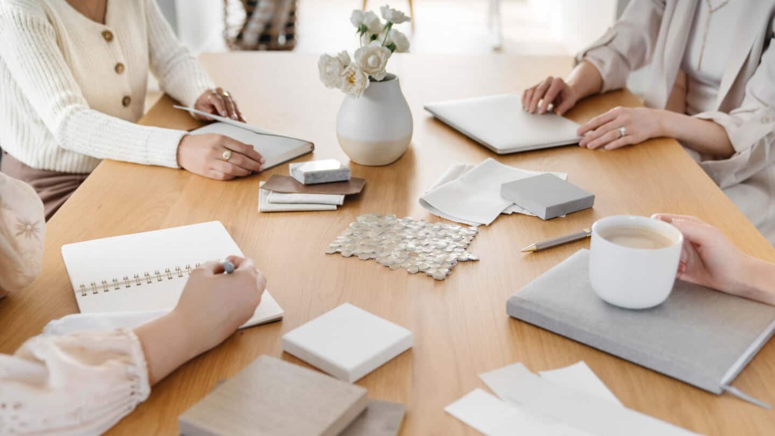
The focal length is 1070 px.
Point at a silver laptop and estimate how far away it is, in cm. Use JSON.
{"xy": [505, 123], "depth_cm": 171.6}
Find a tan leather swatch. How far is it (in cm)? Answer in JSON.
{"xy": [314, 188], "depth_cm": 147.4}
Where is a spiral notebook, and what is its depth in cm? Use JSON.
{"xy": [150, 269], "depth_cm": 127.8}
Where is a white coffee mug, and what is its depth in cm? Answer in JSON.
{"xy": [633, 264], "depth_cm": 114.0}
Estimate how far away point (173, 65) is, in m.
1.924
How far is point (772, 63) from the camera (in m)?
1.746
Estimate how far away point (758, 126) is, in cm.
171.7
